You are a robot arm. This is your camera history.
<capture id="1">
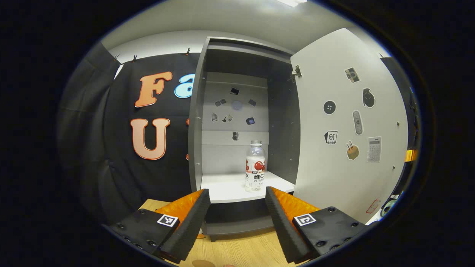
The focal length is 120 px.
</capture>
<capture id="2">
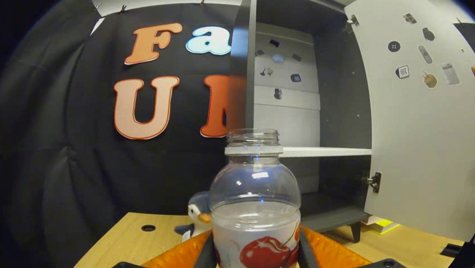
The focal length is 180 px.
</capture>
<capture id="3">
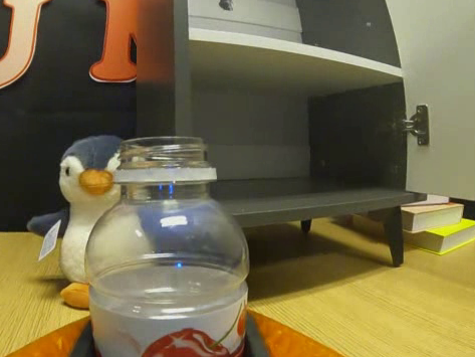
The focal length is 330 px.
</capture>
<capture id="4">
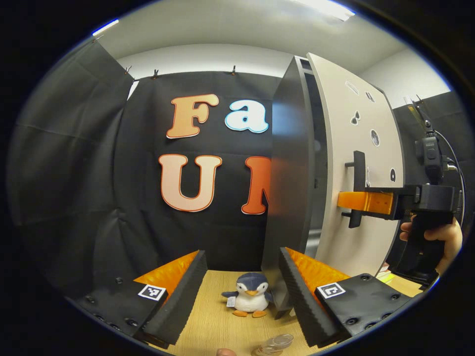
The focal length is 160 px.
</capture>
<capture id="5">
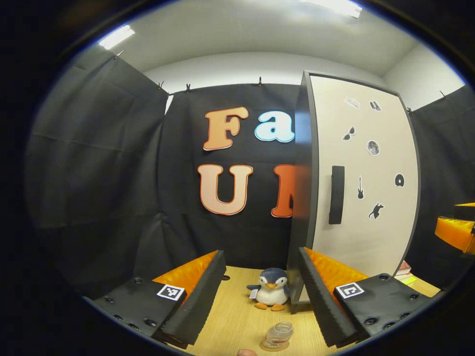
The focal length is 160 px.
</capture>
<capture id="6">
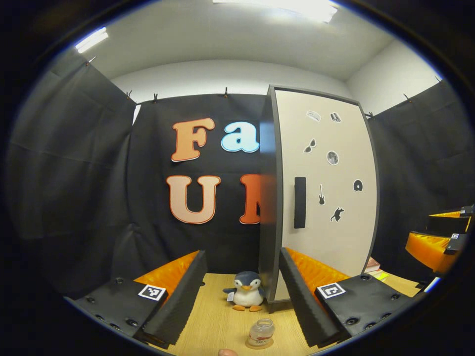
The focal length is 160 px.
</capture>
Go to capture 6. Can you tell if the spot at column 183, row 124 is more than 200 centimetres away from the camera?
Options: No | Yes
No
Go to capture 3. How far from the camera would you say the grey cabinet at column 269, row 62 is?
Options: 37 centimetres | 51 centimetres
37 centimetres
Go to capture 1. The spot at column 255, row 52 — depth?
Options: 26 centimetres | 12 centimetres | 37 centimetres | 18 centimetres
37 centimetres
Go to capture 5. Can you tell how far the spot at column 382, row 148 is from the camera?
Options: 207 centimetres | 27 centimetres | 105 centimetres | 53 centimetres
27 centimetres
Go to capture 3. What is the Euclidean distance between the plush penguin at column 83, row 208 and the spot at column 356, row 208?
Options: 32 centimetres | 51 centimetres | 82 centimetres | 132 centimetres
32 centimetres
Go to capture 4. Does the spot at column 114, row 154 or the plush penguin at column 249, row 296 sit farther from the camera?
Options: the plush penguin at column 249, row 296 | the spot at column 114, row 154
the spot at column 114, row 154
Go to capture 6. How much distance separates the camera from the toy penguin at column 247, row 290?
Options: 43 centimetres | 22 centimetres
43 centimetres
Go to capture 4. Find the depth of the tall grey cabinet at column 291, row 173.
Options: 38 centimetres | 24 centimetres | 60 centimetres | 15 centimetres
38 centimetres
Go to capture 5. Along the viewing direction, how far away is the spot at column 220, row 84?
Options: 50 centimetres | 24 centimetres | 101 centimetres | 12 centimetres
101 centimetres
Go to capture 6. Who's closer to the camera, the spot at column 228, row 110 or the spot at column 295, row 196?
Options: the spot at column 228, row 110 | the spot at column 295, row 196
the spot at column 295, row 196
